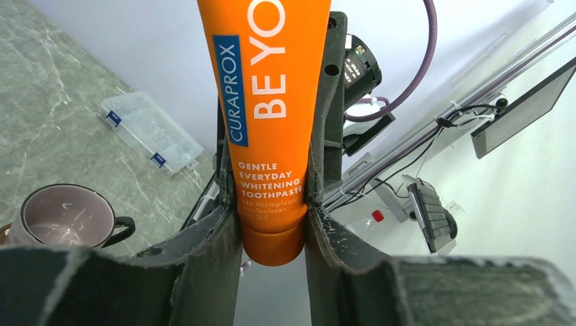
From the viewpoint of this photo, the surface at (522, 24) is 66.4 cm away.
Checking the surface at (497, 172) against the surface at (157, 231), the one with less depth is the surface at (157, 231).
By my estimate, the surface at (166, 100) is 77.3 cm from the camera.
The Euclidean distance from the surface at (304, 243) to the surface at (166, 100) measures 74.9 cm.
Of the surface at (304, 243) and the surface at (545, 117), the camera is farther from the surface at (545, 117).
